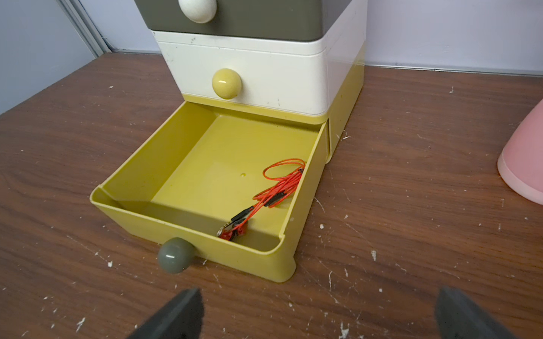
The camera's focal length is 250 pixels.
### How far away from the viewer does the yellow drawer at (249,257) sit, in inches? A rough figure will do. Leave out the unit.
8

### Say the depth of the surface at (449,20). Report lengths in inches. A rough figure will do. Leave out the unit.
14

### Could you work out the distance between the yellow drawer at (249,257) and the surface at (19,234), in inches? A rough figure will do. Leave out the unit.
12

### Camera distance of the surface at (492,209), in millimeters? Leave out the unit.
236

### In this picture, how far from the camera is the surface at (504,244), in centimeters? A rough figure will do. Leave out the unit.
21

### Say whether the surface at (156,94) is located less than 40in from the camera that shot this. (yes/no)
Yes.

